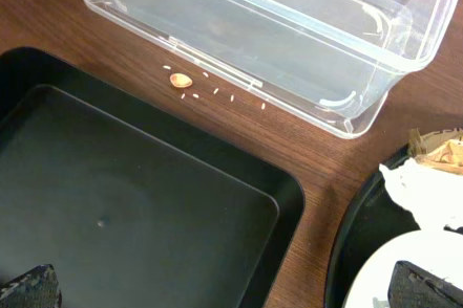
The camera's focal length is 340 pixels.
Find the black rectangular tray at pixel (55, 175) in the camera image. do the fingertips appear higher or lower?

lower

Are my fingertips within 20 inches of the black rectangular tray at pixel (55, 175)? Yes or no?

yes

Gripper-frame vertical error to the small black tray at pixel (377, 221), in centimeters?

down 10.2 centimeters

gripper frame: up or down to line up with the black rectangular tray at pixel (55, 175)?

down

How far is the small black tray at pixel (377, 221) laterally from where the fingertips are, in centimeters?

right 12.8 centimeters

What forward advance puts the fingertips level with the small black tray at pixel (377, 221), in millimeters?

about 168 millimeters

